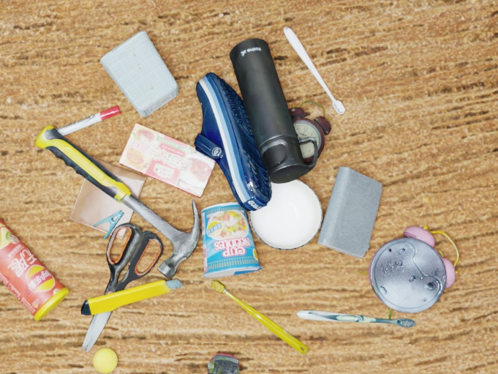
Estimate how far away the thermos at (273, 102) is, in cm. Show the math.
Opposite edges: (243, 40), (292, 179)
True size across the line of sight ~ 23.8 cm
Apparent size = sqrt((292 - 243)**2 + (179 - 40)**2) = 147 px
Focal length ~ 670 px
Depth = focal length * true size / apparent size = 670 * 23.8 / 147 = 108.5 cm
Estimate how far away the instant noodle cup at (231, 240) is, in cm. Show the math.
Opposite edges: (231, 202), (231, 275)
True size across the line of sight ~ 11.8 cm
Apparent size = 275 - 202 = 73 px
Depth = focal length * true size / apparent size = 670 * 11.8 / 73 = 108.3 cm
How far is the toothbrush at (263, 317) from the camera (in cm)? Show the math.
Opposite edges: (211, 281), (307, 352)
True size across the line of sight ~ 19.5 cm
Apparent size = sqrt((307 - 211)**2 + (352 - 281)**2) = 119 px
Depth = focal length * true size / apparent size = 670 * 19.5 / 119 = 109.8 cm
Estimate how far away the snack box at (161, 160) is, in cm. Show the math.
Opposite edges: (126, 142), (209, 177)
True size across the line of sight ~ 15.3 cm
Apparent size = sqrt((209 - 126)**2 + (177 - 142)**2) = 90 px
Depth = focal length * true size / apparent size = 670 * 15.3 / 90 = 113.9 cm
